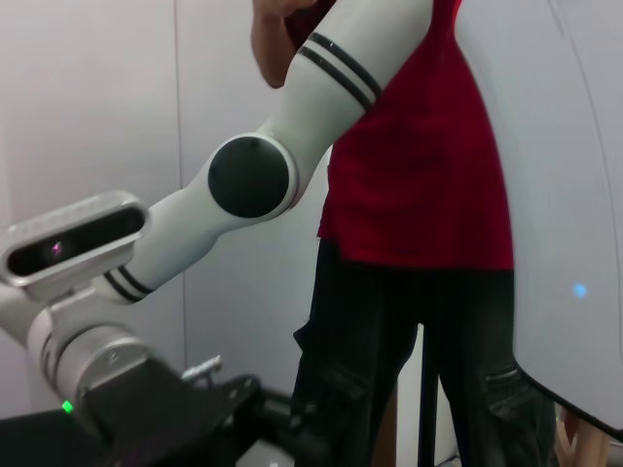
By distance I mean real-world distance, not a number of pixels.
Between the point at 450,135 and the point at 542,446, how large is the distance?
490mm

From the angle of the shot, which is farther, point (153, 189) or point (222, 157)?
point (153, 189)

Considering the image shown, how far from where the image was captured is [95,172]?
1094 mm

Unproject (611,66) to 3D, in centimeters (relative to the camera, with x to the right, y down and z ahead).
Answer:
(14.5, -8.0, 28.2)

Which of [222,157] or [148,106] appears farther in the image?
[148,106]

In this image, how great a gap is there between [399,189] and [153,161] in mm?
518

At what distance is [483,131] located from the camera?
0.832 m

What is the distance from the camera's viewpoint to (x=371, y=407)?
1.042 m

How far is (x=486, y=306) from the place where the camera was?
903 mm

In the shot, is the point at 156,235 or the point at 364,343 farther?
the point at 364,343

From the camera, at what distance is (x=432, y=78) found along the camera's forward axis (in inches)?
32.19

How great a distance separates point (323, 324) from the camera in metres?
1.050

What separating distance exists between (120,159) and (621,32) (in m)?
0.980

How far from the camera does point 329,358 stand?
1.048 meters

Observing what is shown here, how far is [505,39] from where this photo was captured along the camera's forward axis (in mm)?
333

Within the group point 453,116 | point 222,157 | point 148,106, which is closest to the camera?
point 222,157

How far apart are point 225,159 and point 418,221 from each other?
474 millimetres

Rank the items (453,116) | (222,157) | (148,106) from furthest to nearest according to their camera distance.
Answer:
(148,106), (453,116), (222,157)

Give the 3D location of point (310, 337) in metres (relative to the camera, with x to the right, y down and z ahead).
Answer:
(0.009, 0.184, 1.080)

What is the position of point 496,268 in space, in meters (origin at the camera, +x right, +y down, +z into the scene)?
(0.284, 0.047, 0.883)

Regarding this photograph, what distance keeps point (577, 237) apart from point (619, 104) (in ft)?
0.223

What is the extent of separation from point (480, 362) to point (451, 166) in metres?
0.305

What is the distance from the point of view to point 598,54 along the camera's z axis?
0.942 feet
